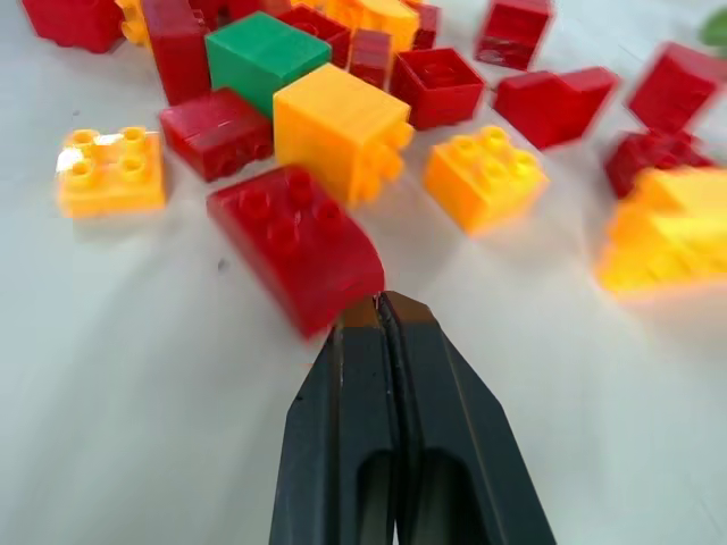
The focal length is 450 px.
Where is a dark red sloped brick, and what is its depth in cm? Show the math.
Position in the image: (298, 244)
Edge pixels: (255, 273), (341, 209)
Size in pixels = √((341 - 255)² + (273 - 209)²) = 107 px
Real size ≈ 3.2 cm
Distance from the camera = focal length · real size / size in pixels = 450 · 3.2 / 107 = 13.5 cm
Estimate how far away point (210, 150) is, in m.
0.155
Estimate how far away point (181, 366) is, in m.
0.124
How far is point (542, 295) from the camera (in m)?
0.152
